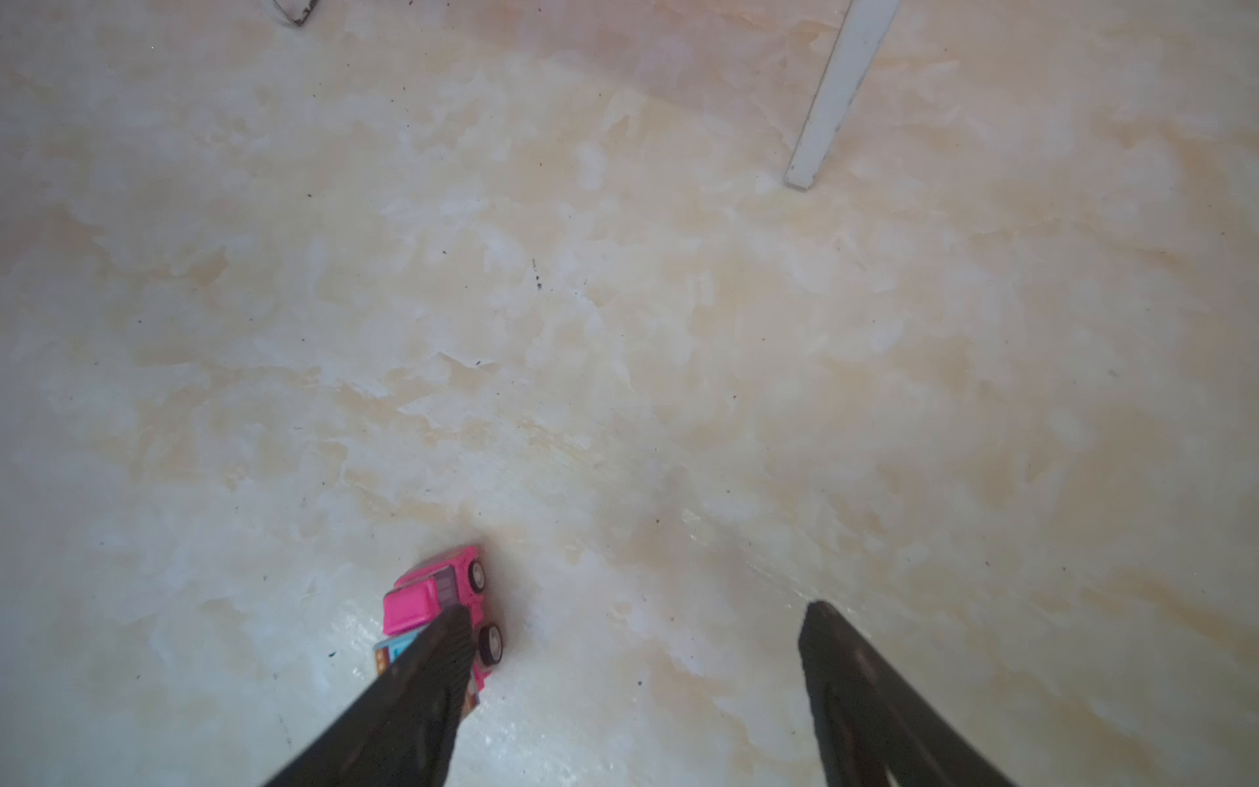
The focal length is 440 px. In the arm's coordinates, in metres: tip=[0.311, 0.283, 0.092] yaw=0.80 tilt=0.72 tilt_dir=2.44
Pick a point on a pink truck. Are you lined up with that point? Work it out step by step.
Pink truck: at (443, 583)
Where the gripper would land if lowered straight down: (644, 565)
Gap right in the image ≈ -0.069 m
Gap up in the image ≈ -0.002 m
Image right, in the arm's axes = (cos(yaw), sin(yaw)) = (cos(0.80), sin(0.80)) = (0.697, 0.717)
Image up, in the arm's axes = (-sin(yaw), cos(yaw)) = (-0.717, 0.697)
Move = gap right * image right + gap up * image up = -0.069 * (0.697, 0.717) + (-0.002) * (-0.717, 0.697) = (-0.047, -0.051) m
Target = tip + move = (0.311, 0.283) + (-0.047, -0.051) = (0.264, 0.232) m
Length of the move = sqrt((-0.047)^2 + (-0.051)^2) = 0.069 m
Lined up (within 0.02 m)? 0.069 >= 0.02, so no
